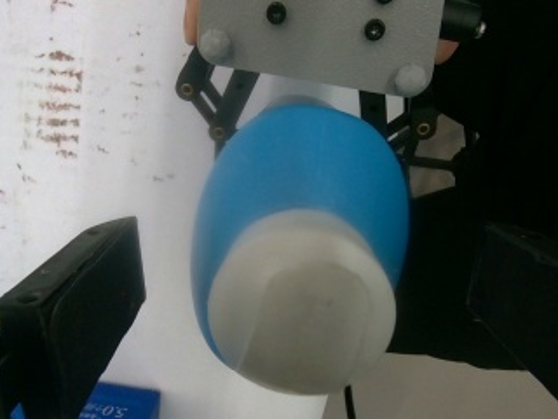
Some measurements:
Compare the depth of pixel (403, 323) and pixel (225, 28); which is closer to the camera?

Pixel (225, 28).

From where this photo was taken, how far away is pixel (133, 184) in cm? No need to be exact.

About 27 cm.

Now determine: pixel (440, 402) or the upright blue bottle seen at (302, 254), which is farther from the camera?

Pixel (440, 402).

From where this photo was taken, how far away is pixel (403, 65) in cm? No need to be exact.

About 12 cm.

